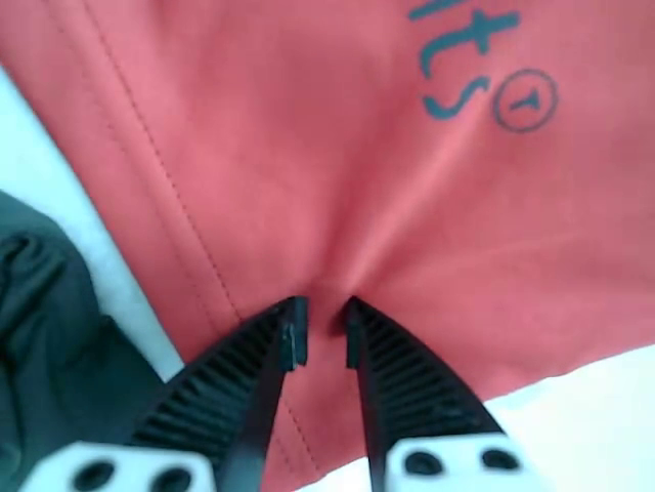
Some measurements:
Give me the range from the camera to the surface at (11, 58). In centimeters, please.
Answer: 9.5 cm
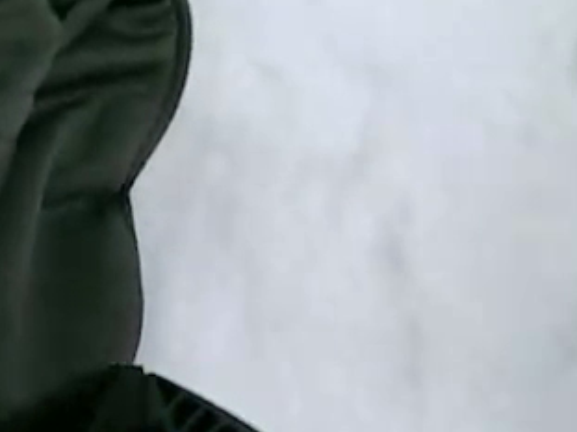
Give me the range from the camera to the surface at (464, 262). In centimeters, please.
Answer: 13.9 cm
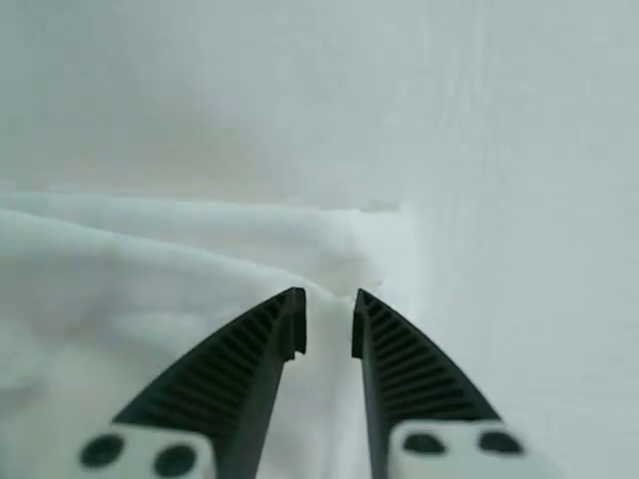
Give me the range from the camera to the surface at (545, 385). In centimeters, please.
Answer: 17.3 cm
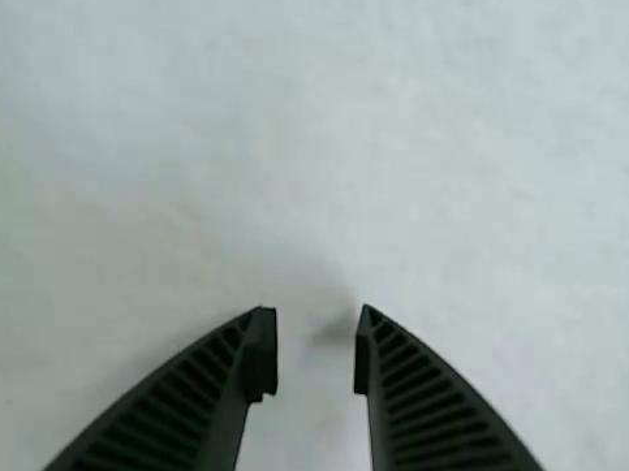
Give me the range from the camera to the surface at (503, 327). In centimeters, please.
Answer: 14.0 cm
